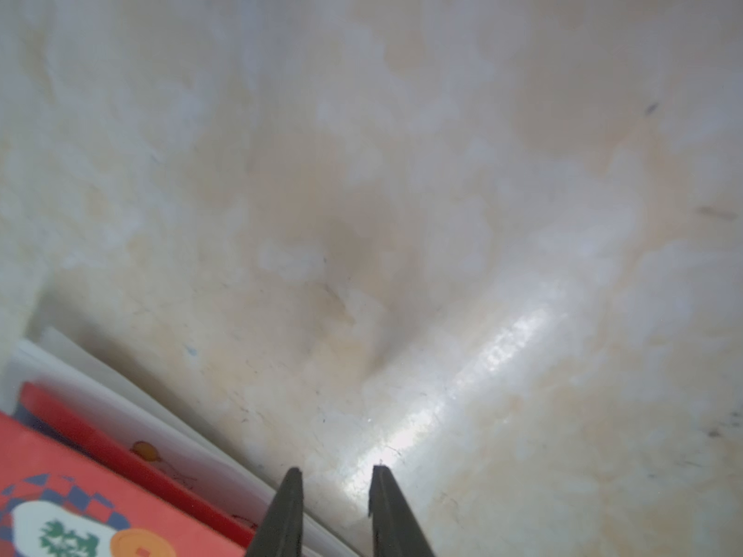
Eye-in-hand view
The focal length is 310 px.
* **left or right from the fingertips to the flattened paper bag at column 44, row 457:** Left.
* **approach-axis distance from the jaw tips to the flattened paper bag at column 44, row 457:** 8 millimetres.
